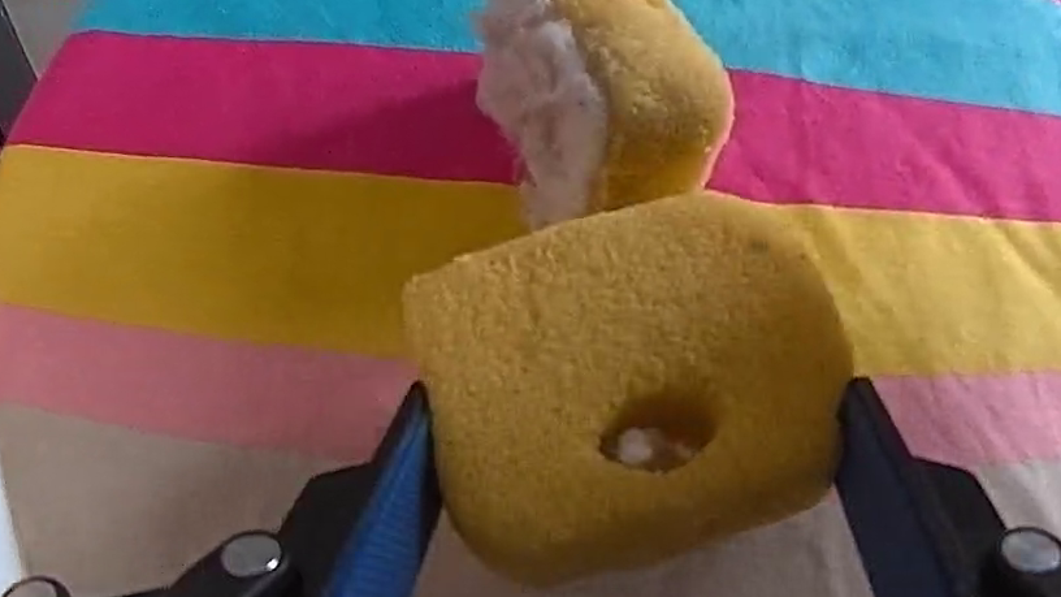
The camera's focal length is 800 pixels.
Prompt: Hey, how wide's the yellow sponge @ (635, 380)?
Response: approximately 6.4 cm

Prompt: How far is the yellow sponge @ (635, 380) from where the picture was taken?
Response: approximately 11.6 cm

